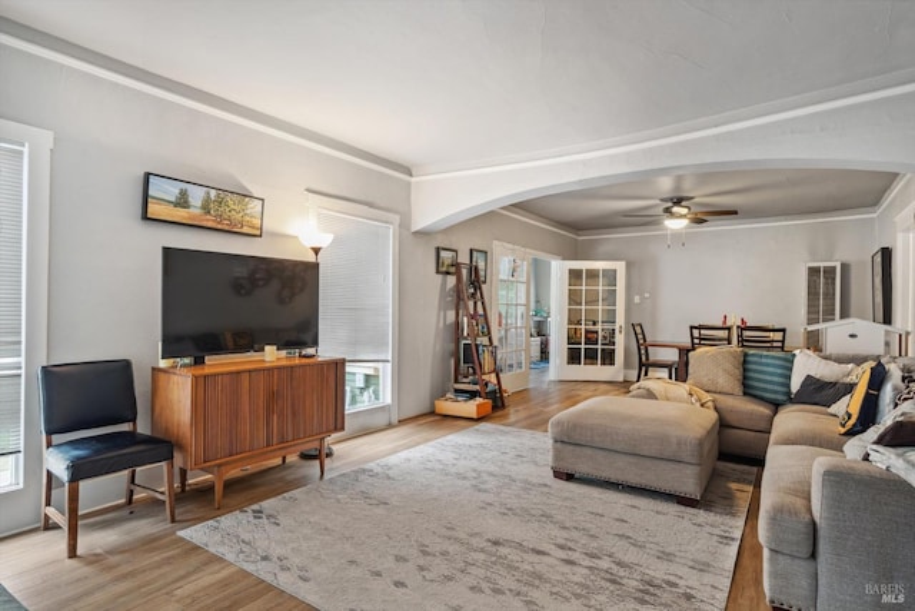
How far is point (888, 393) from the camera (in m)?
2.973
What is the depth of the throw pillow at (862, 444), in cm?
228.9
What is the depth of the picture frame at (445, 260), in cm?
595.3
